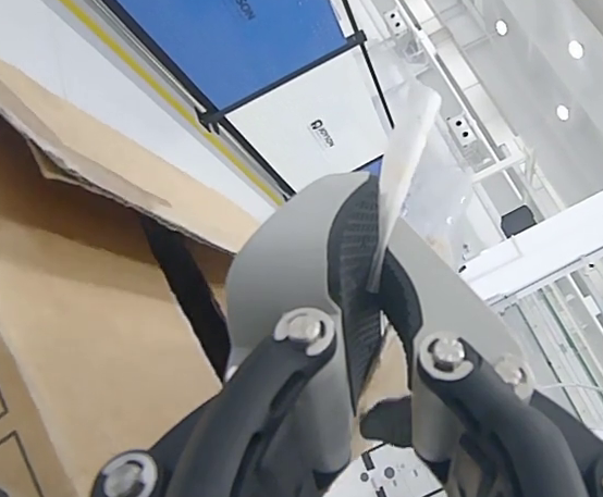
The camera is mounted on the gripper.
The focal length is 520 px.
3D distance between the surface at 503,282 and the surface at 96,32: 6.49 meters
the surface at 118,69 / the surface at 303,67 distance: 1.13 meters
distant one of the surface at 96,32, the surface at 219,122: the surface at 219,122
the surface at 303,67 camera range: 3.14 meters
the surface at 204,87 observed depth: 3.07 meters
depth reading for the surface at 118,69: 2.44 meters
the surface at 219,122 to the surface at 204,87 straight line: 0.31 meters
